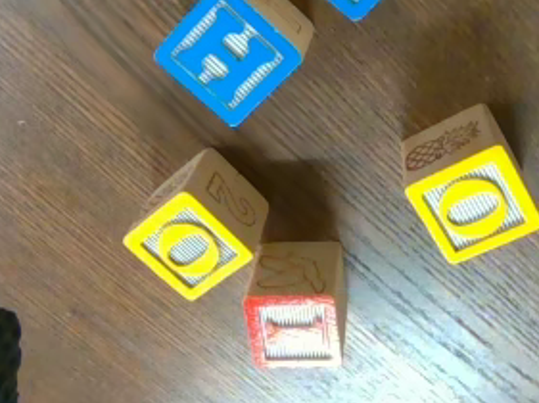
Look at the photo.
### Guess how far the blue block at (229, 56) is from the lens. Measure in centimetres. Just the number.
16.6

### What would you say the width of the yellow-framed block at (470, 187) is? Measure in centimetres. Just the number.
2.9

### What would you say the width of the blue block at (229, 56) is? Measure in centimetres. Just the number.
3.0

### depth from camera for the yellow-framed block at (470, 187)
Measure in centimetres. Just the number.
17.5

